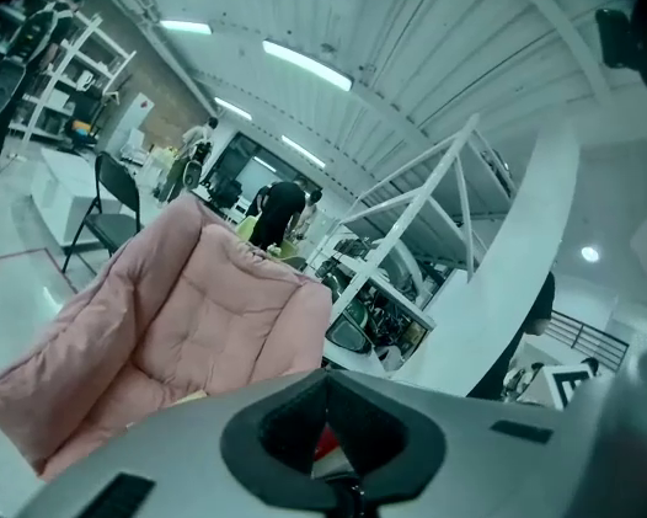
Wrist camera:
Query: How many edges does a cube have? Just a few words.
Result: 12 edges
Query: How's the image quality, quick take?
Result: Slightly soft, with a teal tint
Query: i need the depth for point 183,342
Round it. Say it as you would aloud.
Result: Forty-five centimetres.
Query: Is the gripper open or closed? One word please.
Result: Closed
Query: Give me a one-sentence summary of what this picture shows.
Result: A tilted wide-angle view of a workshop-like room with a pink padded chair up close, a white metal staircase or frame, shelving, and several people in the background.
